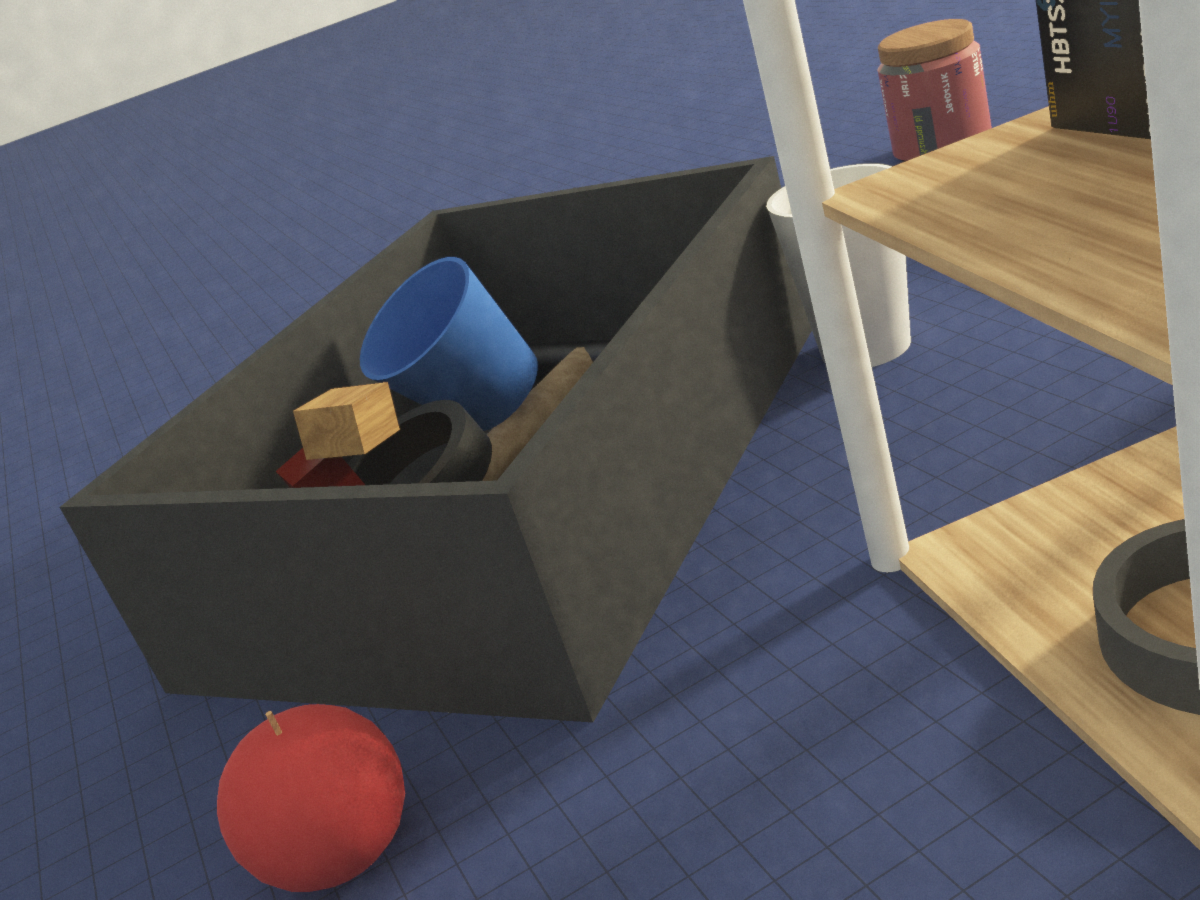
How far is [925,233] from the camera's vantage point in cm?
44.3

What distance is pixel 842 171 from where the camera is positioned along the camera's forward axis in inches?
30.42

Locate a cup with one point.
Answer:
(462, 354)

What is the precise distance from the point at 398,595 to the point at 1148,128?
353mm

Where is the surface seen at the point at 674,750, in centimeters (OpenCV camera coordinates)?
(3.1, 12.4, 52.0)

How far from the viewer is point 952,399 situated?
2.312 ft

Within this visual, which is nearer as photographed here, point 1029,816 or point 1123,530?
point 1029,816

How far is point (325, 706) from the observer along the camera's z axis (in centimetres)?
51.0

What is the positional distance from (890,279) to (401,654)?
364 mm

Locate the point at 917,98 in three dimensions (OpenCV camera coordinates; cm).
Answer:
(25.7, -28.5, 102.2)

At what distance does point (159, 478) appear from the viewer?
2.177 ft

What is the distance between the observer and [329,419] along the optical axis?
647 millimetres

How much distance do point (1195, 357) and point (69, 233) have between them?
1862 mm

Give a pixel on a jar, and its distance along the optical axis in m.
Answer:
(932, 87), 1.013 m

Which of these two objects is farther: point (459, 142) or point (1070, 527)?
point (459, 142)

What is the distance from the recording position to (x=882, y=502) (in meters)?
0.57

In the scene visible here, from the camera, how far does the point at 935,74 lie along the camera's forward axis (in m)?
1.01

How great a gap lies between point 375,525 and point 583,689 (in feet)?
0.37

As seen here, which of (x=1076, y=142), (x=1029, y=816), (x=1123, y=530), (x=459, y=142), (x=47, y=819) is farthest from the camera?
(x=459, y=142)
